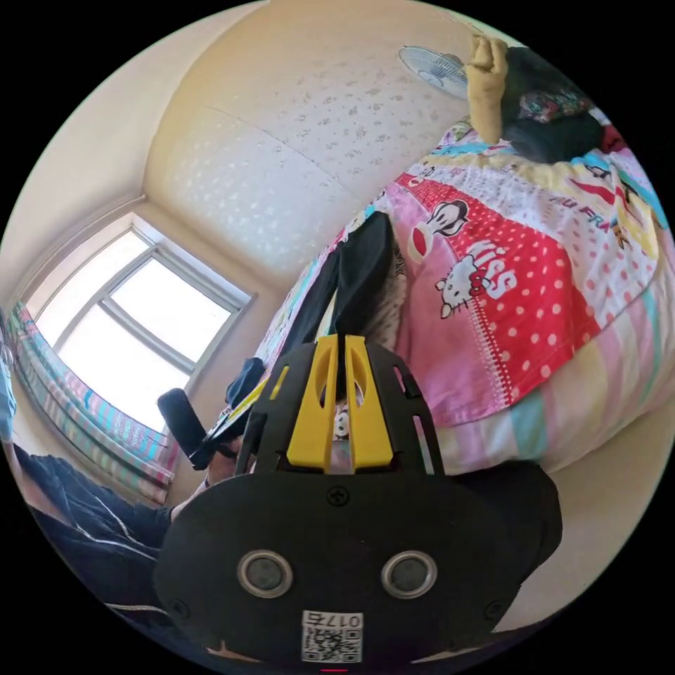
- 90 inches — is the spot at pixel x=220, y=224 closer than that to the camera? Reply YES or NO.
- YES
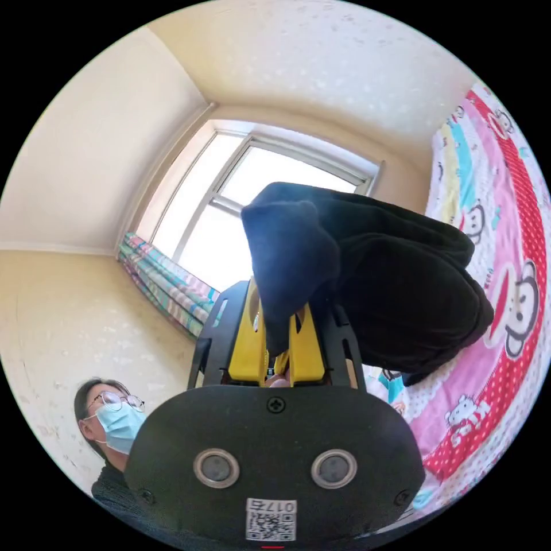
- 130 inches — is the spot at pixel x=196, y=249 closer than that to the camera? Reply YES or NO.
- YES
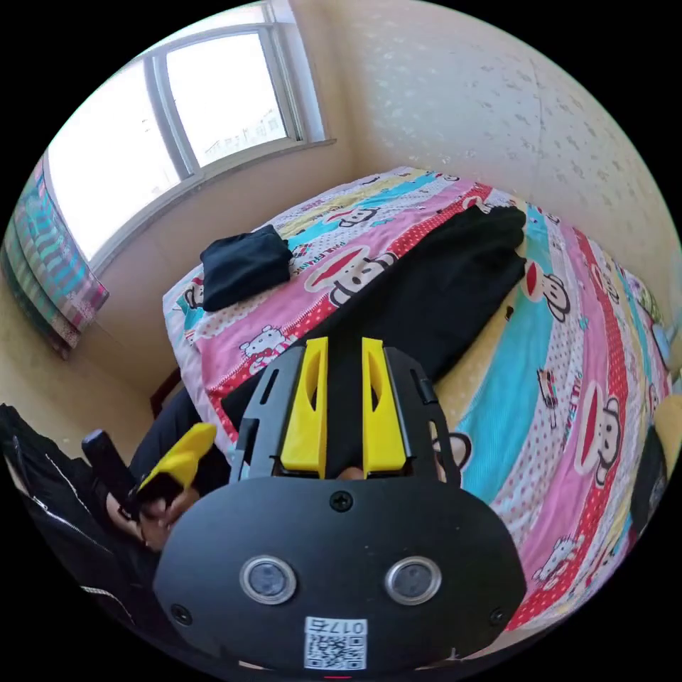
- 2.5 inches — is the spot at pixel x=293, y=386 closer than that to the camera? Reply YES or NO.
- NO
